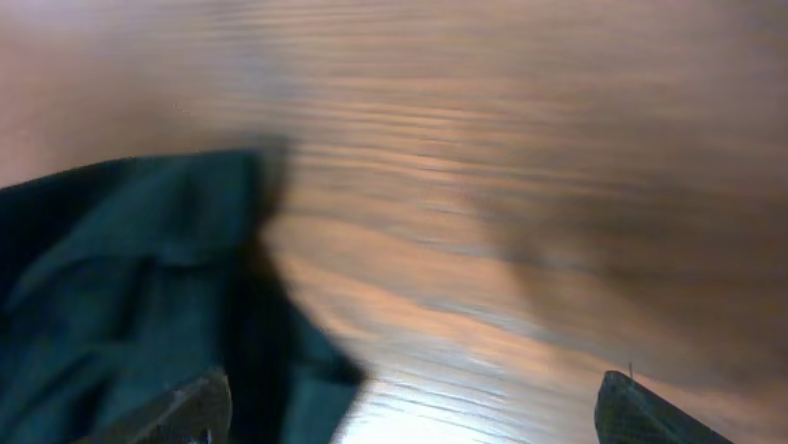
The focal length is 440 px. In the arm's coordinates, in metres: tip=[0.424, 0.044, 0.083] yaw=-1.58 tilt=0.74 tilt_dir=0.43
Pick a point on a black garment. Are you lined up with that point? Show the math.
Black garment: pixel (128, 304)
Where the gripper would land if lowered straight down: (496, 377)
Offset right in the image ≈ -0.184 m
Offset up in the image ≈ 0.031 m
Image right, in the arm's axes = (cos(yaw), sin(yaw)) = (cos(-1.58), sin(-1.58)) = (-0.009, -1.000)
Image up, in the arm's axes = (-sin(yaw), cos(yaw)) = (1.000, -0.009)
Move = offset right × image right + offset up × image up = -0.184 × (-0.009, -1.000) + 0.031 × (1.000, -0.009) = (0.033, 0.184) m
Target = tip + move = (0.424, 0.044) + (0.033, 0.184) = (0.457, 0.228) m
Length of the move = √(0.033² + 0.184²) = 0.187 m
Lined up (within 0.02 m)? 0.187 ≥ 0.02, so no
